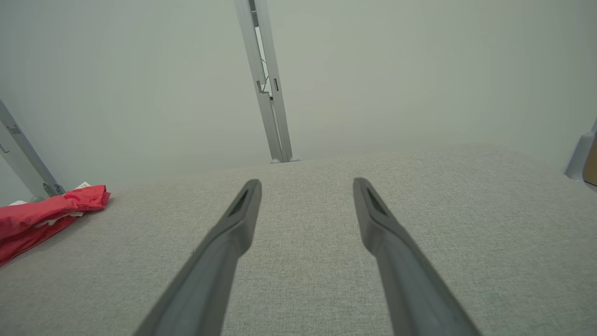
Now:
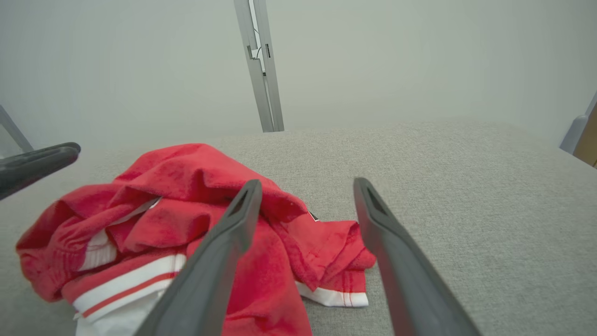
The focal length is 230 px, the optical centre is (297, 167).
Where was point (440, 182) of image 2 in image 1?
[445, 216]
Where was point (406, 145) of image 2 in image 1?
[411, 177]
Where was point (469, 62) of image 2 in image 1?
[470, 88]
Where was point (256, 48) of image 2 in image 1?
[265, 80]
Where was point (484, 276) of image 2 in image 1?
[489, 314]
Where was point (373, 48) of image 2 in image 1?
[375, 79]
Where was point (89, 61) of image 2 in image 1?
[110, 98]
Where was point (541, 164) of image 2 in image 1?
[544, 194]
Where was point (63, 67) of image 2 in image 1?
[85, 104]
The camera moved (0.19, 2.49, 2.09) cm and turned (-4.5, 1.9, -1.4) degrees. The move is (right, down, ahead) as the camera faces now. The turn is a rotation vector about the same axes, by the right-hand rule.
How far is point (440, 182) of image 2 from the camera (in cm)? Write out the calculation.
Match in image 1: (445, 216)
Lens distortion: small
Corrected for the turn = (445, 216) rotated by (4.5, -1.9, 1.4) degrees = (432, 200)
Disparity in y = 200 - 182 = 18 px
Pixels from centre = 200 - 167 = 33 px
Depth = (focal length · move down - pixels from centre · move ahead) / disparity = (230 · 2.49 - 33 · 2.09) / 18 = (572.7 - 68.97) / 18 = 503.73 / 18 = 28.0 cm
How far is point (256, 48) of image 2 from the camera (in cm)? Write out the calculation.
Match in image 1: (265, 80)
Lens distortion: small
Corrected for the turn = (265, 80) rotated by (4.5, -1.9, 1.4) degrees = (258, 57)
Disparity in y = 57 - 48 = 9 px, too small to triangulate
Depth by eye ≈ 64.6 cm
